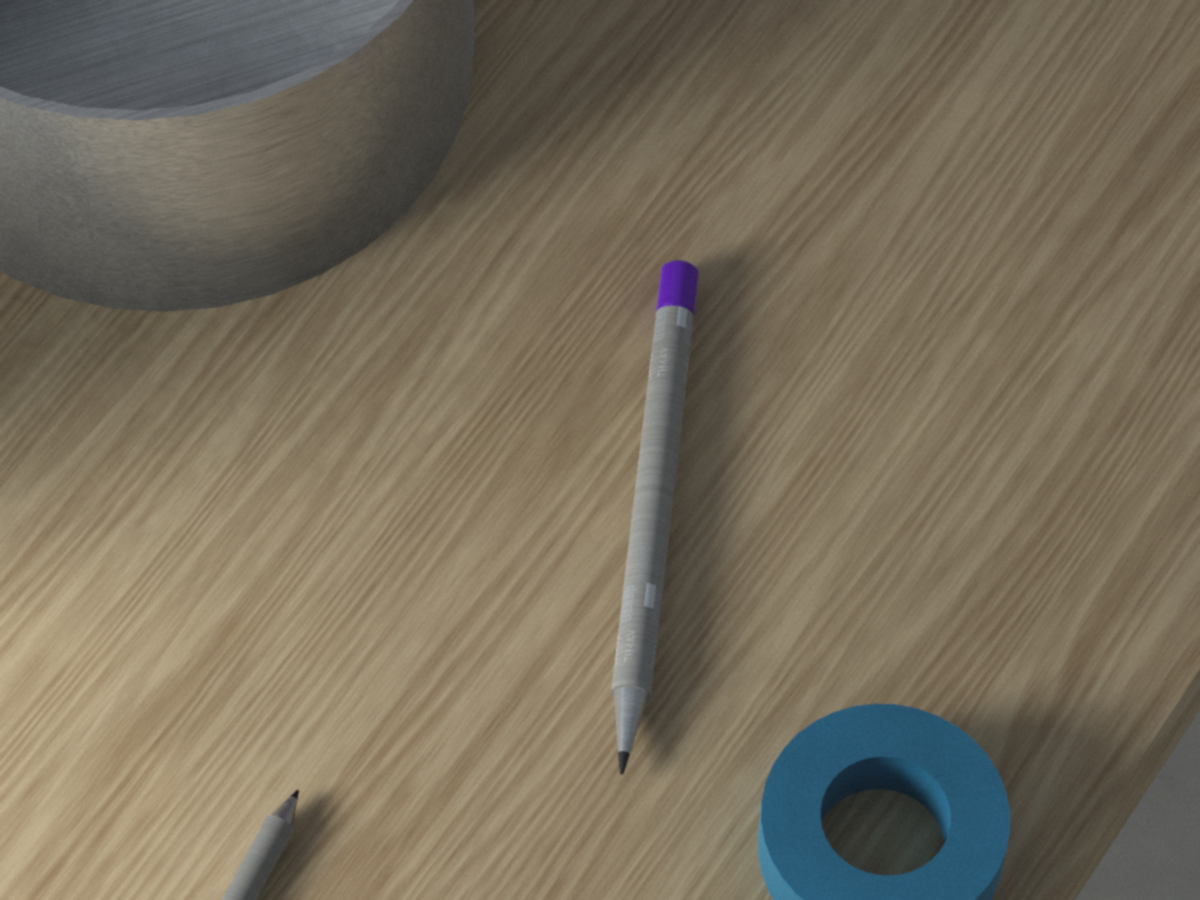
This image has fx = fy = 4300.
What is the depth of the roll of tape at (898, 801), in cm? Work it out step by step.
Real span ~ 6.0 cm
Edges: (761, 801), (1007, 801)
Span in the image = 1007 - 761 = 246 px
Depth = focal length * real span / span in the image = 4300 * 6.0 / 246 = 104.9 cm
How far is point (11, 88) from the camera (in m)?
1.175
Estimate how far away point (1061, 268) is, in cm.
115.4
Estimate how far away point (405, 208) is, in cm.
115.9
